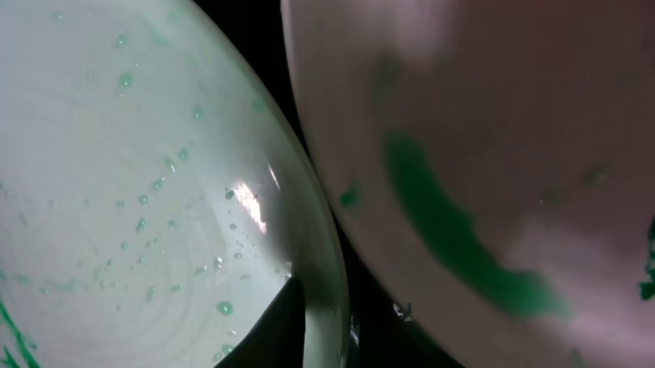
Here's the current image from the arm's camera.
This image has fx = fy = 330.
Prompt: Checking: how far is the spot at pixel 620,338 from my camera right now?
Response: 8.9 cm.

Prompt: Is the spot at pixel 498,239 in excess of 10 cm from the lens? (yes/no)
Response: No.

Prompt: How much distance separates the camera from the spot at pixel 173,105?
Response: 8.8 cm.

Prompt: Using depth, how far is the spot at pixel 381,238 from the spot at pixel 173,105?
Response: 6.5 cm.

